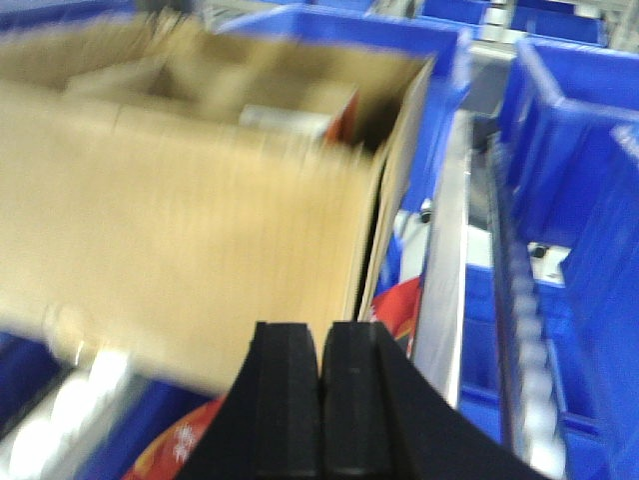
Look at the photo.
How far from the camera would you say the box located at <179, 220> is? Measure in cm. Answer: 27.7 centimeters
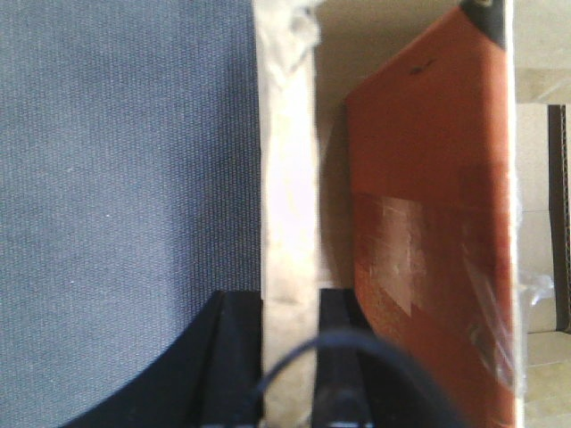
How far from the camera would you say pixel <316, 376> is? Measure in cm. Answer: 8.1 centimeters
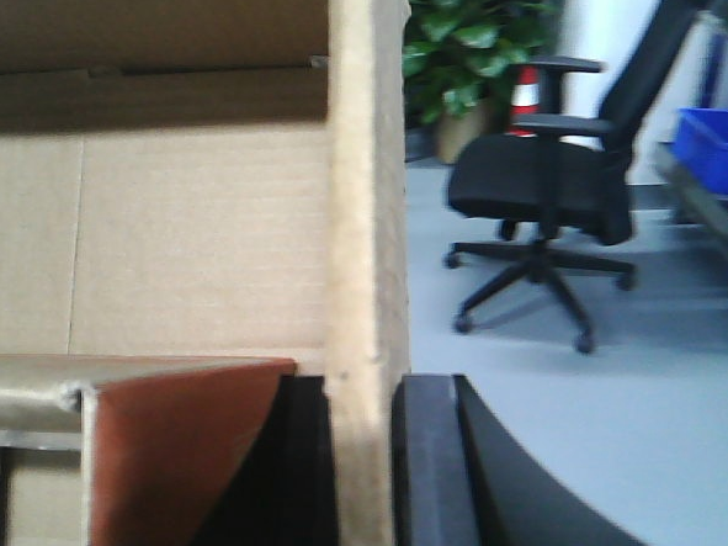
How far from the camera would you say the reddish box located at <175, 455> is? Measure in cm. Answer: 15.2 centimeters
